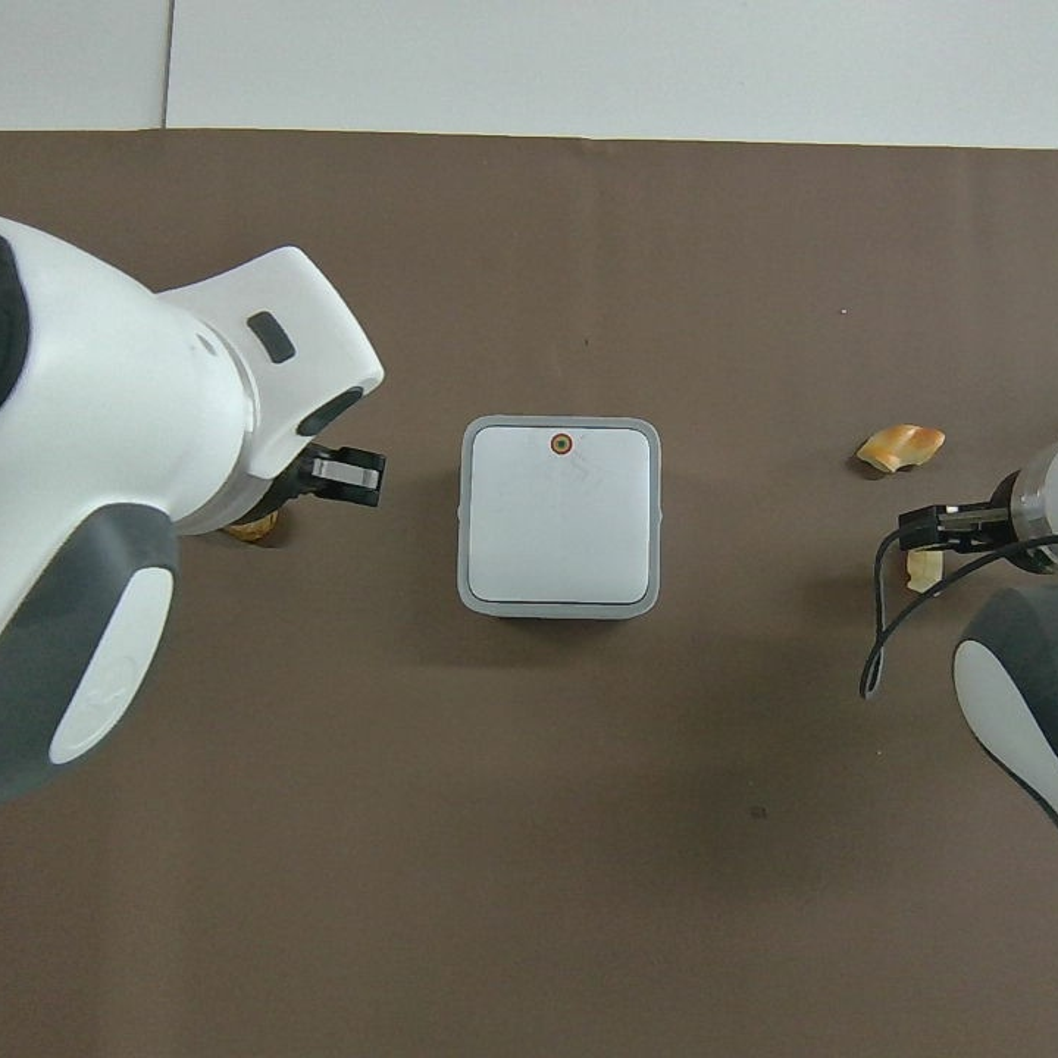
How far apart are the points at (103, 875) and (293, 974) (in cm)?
17.5
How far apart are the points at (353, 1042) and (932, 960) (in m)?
0.478
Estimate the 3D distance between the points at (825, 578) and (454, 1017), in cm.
47.9
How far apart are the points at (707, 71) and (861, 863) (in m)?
0.724
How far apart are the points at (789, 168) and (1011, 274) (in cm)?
22.4
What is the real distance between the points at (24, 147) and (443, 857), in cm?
74.6
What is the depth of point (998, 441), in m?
0.891
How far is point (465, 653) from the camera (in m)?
0.862
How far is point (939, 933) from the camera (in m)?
0.838
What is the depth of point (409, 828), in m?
0.847
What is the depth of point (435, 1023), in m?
0.822
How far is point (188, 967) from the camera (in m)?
0.823
